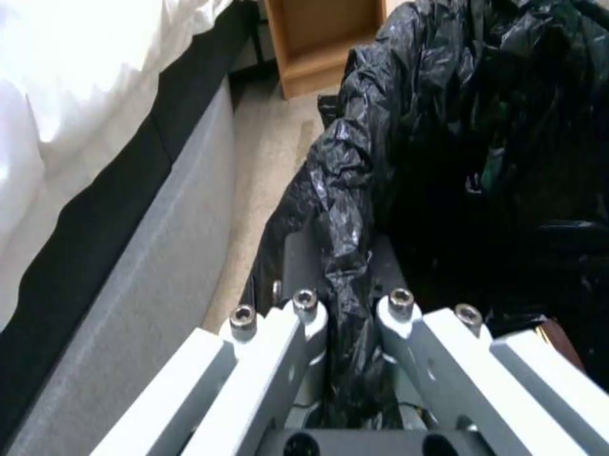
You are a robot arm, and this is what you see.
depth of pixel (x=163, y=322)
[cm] 44.0 cm
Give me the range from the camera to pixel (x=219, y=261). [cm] 62.3 cm
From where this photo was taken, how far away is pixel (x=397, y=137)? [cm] 14.9 cm
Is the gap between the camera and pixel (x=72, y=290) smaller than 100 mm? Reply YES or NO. NO
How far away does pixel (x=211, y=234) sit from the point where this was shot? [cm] 60.1 cm
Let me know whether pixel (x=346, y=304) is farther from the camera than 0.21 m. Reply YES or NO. NO
